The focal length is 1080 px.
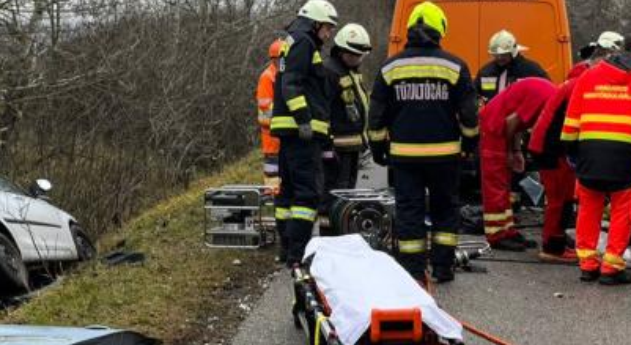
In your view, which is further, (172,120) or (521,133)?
(172,120)

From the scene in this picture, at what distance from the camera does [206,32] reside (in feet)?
75.3

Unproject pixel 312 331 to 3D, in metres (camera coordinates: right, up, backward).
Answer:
(-0.02, -0.92, -6.18)

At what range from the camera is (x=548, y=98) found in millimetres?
10062

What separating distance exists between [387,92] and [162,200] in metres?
8.93

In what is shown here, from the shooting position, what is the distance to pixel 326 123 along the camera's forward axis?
9309 mm

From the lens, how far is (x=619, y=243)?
8.76m

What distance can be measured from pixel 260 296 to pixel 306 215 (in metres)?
0.98

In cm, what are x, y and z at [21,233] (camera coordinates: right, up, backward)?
(-278, -58, -999)

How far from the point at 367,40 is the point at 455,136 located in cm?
198

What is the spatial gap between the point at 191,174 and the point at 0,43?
6.46 metres

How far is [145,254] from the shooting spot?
33.5 ft

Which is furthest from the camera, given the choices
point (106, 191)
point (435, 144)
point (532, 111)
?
point (106, 191)

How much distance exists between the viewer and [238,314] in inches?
305

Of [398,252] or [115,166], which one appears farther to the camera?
[115,166]

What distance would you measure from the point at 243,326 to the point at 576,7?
1328 inches

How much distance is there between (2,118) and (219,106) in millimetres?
8694

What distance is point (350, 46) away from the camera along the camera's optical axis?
9865mm

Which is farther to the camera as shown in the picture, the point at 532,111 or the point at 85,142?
the point at 85,142

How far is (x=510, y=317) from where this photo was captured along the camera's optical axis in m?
7.70

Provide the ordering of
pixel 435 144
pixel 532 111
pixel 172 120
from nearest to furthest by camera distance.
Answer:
pixel 435 144
pixel 532 111
pixel 172 120

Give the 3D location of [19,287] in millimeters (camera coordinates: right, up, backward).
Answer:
(-2652, -1026, -9452)

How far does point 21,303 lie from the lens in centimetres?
928
